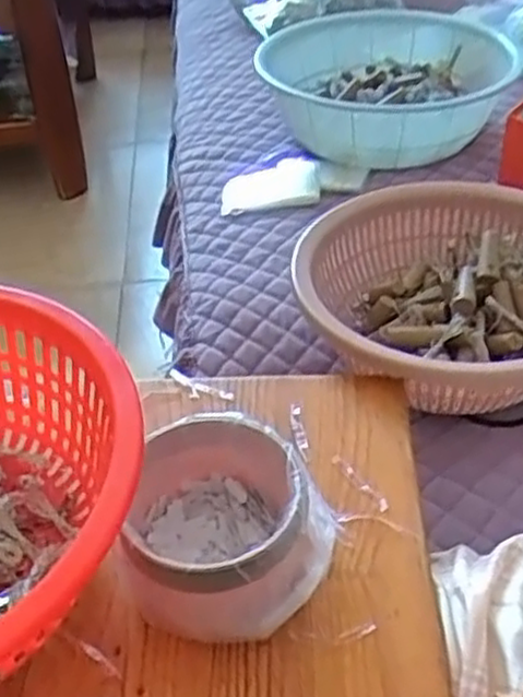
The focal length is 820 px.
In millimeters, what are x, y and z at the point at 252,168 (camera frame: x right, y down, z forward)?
(-12, -225, 1043)

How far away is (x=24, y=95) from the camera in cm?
190.8

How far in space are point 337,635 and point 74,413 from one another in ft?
0.761

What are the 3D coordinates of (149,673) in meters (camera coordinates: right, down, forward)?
(-0.069, 0.198, 0.493)

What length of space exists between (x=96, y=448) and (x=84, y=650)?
12.9cm

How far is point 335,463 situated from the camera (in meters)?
0.599

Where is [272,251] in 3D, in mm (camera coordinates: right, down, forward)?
(12, -107, 917)

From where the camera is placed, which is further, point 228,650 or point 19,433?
point 19,433

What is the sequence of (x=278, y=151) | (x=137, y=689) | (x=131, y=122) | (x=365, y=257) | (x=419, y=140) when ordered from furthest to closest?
(x=131, y=122)
(x=278, y=151)
(x=419, y=140)
(x=365, y=257)
(x=137, y=689)

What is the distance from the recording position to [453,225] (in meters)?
0.823

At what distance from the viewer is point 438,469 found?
719 mm

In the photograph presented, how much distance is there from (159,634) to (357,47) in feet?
2.845

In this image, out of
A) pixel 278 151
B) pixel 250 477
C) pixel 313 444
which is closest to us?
pixel 250 477

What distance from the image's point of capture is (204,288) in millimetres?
908

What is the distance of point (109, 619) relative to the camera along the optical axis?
522 mm

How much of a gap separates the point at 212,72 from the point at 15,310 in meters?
0.793

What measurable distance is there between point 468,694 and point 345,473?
6.70 inches

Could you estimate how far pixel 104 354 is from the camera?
53.4 cm

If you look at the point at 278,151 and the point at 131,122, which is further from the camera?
the point at 131,122

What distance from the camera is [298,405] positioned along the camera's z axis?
2.086ft

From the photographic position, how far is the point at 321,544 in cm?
52.7

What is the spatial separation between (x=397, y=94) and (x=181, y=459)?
64.1cm

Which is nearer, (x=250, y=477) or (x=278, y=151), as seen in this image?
(x=250, y=477)
